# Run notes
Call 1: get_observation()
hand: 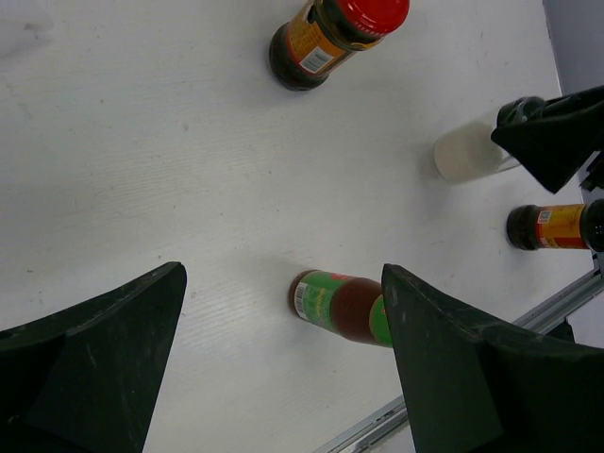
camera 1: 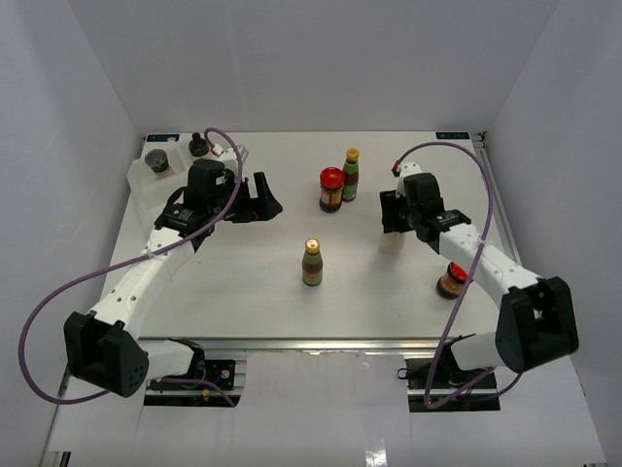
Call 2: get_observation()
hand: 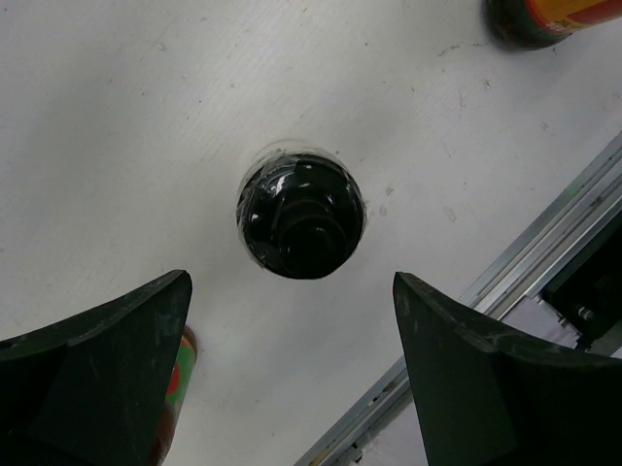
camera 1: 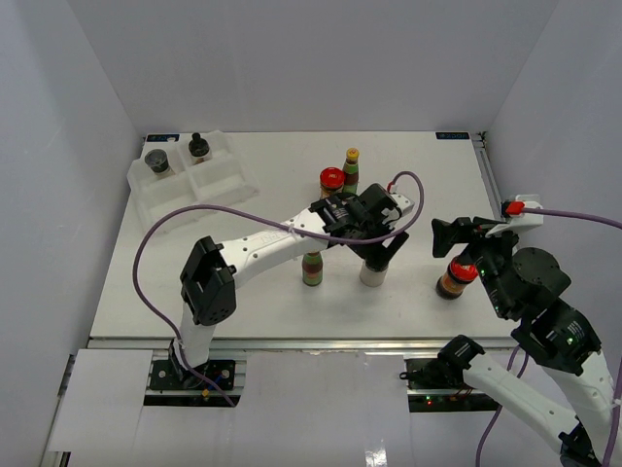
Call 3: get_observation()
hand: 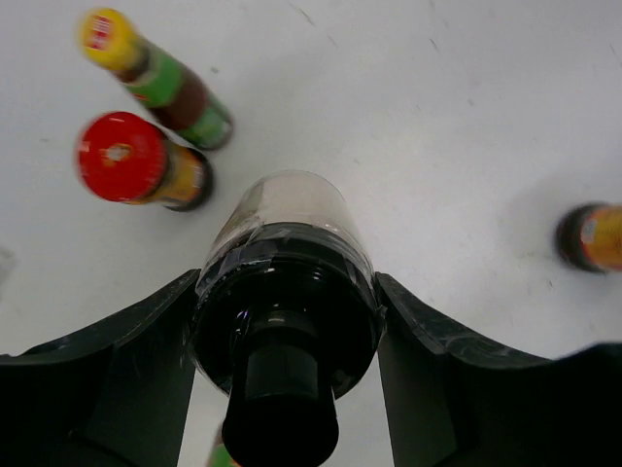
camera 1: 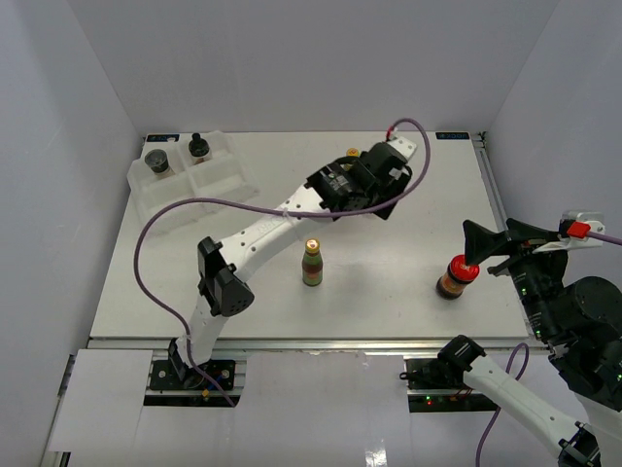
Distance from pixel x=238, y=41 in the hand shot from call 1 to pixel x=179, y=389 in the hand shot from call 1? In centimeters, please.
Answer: 32.9 cm.
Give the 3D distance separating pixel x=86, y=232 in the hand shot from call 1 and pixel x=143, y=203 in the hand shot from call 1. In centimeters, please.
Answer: 5.0 cm.
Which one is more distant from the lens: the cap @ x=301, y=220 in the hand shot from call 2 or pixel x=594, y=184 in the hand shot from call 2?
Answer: Pixel x=594, y=184 in the hand shot from call 2.
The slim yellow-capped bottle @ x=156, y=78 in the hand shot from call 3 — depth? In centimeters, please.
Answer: 25.9 cm.
